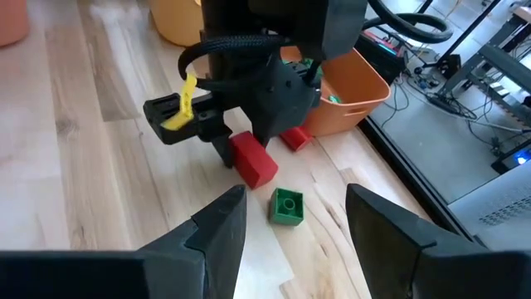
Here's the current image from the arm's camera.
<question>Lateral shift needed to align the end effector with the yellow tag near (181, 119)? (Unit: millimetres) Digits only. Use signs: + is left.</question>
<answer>84</answer>
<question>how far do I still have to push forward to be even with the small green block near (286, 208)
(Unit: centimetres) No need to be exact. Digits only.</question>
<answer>15</answer>
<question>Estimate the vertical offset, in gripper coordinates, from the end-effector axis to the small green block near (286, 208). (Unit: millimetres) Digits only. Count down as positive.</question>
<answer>101</answer>
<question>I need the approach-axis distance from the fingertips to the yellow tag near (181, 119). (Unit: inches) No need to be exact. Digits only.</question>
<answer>5</answer>
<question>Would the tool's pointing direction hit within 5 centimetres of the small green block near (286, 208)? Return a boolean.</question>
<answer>False</answer>
